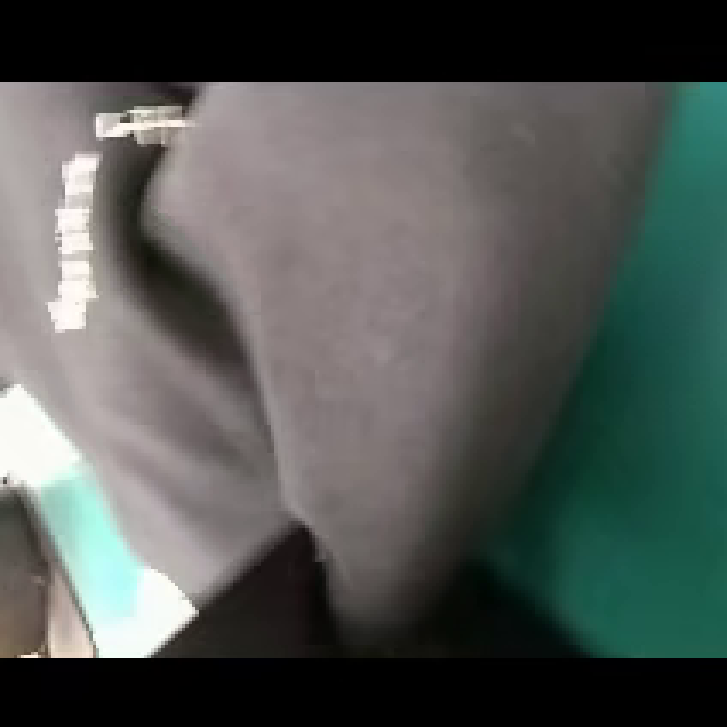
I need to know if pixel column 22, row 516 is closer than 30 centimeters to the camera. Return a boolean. False
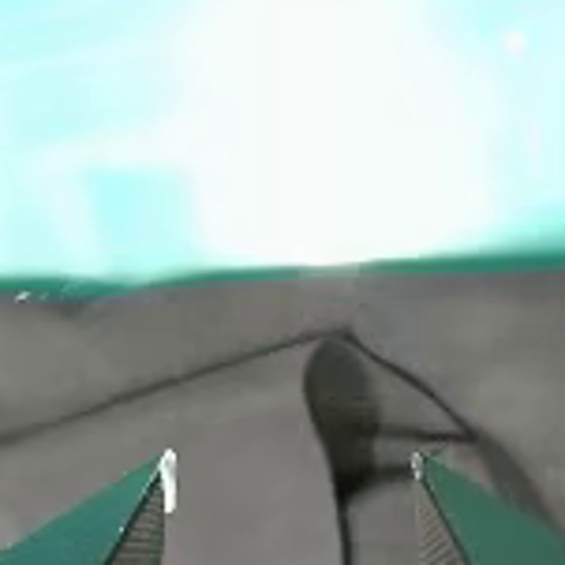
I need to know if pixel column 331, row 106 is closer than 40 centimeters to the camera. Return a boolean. True
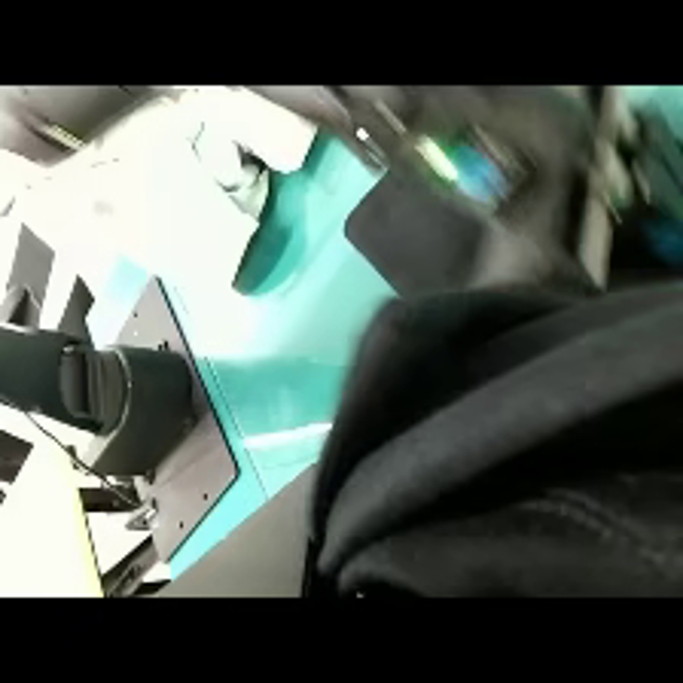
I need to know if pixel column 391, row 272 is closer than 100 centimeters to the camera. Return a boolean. True
